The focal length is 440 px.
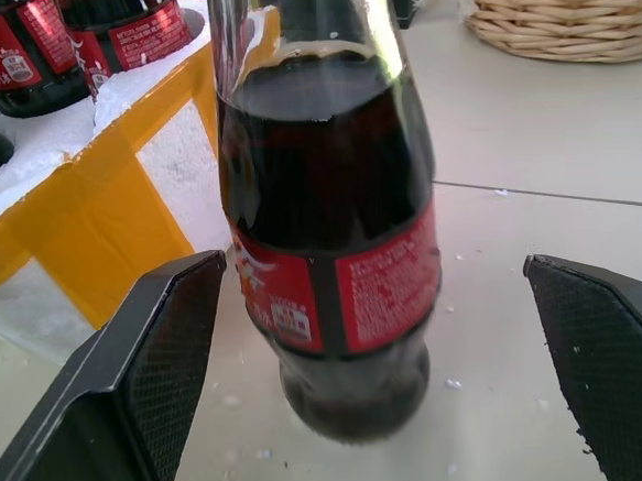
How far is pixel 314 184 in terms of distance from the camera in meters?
0.09

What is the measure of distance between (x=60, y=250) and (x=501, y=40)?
1.121ft

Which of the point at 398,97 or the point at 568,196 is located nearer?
the point at 398,97

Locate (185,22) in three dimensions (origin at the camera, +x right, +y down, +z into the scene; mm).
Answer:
(-60, -96, 189)

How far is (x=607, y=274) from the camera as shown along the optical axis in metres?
0.08

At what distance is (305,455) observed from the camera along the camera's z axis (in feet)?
0.53

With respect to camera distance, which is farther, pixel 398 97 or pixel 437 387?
pixel 437 387

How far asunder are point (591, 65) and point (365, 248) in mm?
335

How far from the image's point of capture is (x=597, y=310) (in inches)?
3.04

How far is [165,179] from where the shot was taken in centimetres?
16.9

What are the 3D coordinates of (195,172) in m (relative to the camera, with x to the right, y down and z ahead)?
(-0.054, -0.029, 0.186)

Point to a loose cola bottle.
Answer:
[329, 231]

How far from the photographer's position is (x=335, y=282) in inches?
3.78

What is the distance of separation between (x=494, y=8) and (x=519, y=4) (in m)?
0.02

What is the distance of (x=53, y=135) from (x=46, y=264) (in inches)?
4.05

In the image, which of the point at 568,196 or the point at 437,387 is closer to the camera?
the point at 437,387

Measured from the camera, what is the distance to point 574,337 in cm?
8.4

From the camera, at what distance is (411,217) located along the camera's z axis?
97mm
